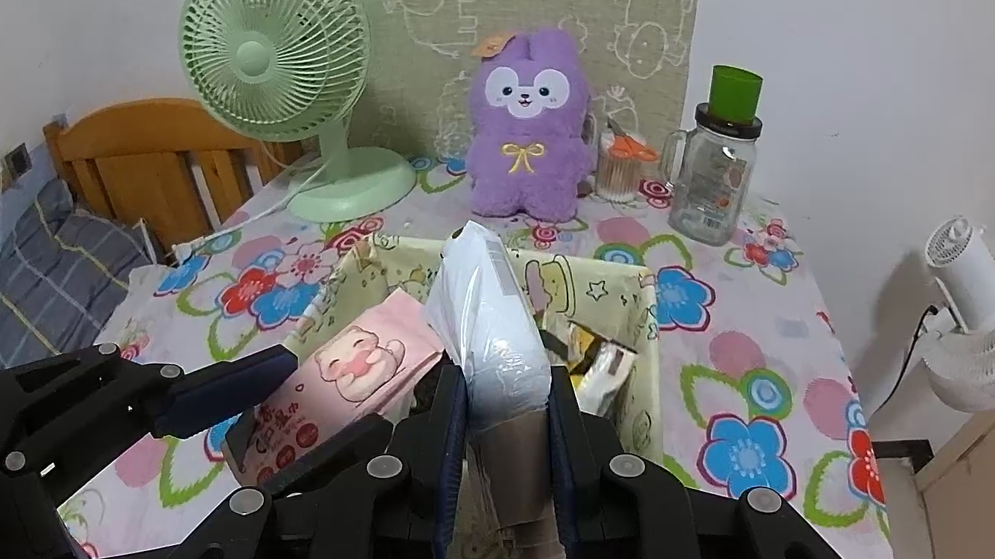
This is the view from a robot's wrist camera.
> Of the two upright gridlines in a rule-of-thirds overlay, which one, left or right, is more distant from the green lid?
left
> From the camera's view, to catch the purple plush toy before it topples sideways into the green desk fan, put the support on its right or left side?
left
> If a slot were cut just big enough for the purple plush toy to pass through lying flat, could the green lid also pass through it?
yes
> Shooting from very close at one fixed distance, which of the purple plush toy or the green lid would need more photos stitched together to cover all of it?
the purple plush toy
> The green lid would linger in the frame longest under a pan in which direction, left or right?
right
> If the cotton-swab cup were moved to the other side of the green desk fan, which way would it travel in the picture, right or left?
left
